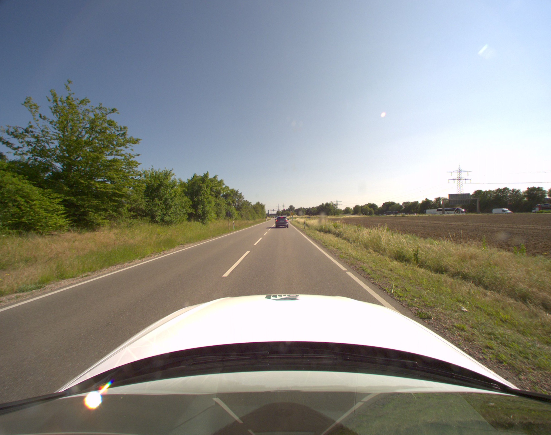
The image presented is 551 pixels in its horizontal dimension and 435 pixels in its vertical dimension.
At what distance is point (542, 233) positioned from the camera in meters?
14.5

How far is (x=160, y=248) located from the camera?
401 inches

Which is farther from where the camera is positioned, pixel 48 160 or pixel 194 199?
pixel 194 199

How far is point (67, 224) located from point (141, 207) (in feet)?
20.1

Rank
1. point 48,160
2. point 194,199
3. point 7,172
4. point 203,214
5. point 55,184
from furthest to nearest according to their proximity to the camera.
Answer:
point 203,214, point 194,199, point 55,184, point 48,160, point 7,172

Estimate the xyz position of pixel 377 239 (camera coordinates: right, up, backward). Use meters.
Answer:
(4.59, -1.09, -9.64)

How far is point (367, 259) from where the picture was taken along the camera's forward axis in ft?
23.0

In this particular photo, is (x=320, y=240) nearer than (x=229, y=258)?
No

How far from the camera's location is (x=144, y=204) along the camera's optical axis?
15730mm

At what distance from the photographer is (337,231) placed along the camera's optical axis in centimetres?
1659

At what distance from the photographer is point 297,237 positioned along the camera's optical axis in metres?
15.1

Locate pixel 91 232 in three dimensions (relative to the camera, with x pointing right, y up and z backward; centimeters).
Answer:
(-973, -84, -1069)

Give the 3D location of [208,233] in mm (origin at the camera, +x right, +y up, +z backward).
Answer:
(-5948, -1426, -17322)

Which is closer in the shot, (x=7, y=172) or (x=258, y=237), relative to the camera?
(x=7, y=172)

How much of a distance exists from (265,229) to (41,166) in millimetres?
18176

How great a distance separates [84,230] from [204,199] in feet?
43.8

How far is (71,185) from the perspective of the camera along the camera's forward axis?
10253 millimetres

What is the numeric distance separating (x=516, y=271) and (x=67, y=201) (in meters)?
16.4

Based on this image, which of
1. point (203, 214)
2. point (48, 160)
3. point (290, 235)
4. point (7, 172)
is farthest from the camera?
point (203, 214)

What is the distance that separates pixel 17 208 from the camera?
778cm

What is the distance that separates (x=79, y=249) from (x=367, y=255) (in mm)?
11688

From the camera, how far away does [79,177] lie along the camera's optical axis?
1057 centimetres

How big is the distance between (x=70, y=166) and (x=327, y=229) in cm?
1789
